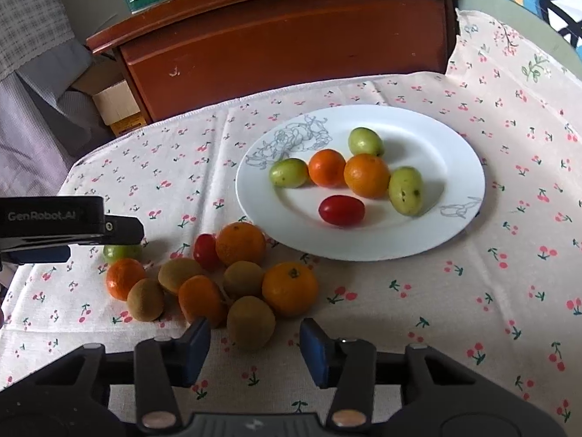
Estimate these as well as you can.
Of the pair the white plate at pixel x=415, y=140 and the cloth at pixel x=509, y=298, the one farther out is the white plate.
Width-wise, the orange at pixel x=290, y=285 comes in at 3.0 cm.
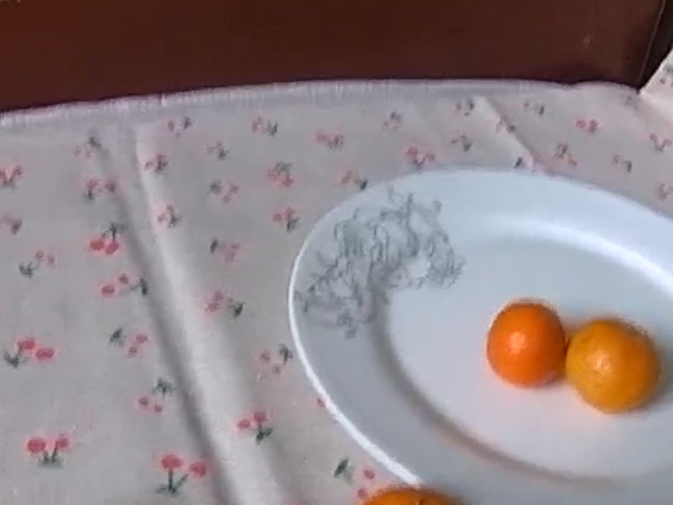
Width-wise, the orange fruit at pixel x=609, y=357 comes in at 3.5 cm.
